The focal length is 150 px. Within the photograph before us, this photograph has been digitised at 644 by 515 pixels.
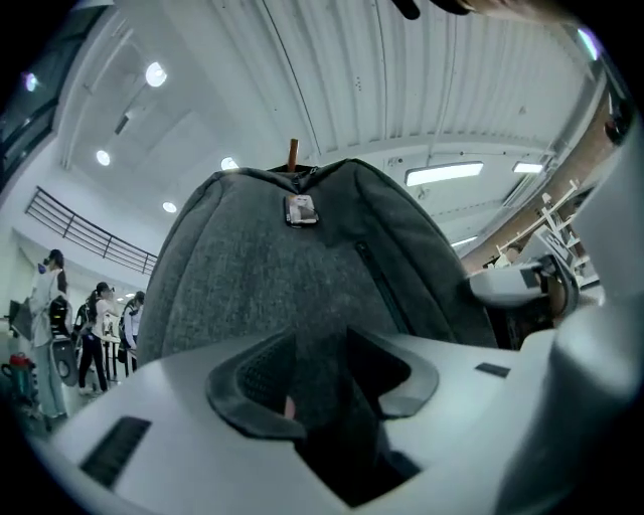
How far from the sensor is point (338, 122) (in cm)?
100.4

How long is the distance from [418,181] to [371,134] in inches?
24.68

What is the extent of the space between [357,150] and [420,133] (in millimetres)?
688

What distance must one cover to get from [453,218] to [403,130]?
201.8 cm

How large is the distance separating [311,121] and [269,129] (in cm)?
34.1

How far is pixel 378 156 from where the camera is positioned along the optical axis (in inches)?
46.17

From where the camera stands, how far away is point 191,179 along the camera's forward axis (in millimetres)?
1137

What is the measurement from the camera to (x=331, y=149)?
48.00 inches

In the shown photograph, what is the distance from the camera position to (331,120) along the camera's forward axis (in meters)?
0.984

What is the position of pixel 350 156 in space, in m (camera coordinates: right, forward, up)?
(0.250, 1.176, 0.873)

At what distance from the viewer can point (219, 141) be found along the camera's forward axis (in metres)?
0.926

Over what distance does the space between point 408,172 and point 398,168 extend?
0.267 metres

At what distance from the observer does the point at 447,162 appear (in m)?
1.216

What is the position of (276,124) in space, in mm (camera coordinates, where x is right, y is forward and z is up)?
(-357, 939, 1033)

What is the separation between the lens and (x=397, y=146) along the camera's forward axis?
1106mm

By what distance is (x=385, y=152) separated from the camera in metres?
1.138

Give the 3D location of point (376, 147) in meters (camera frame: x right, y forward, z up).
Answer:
(0.490, 1.147, 0.977)
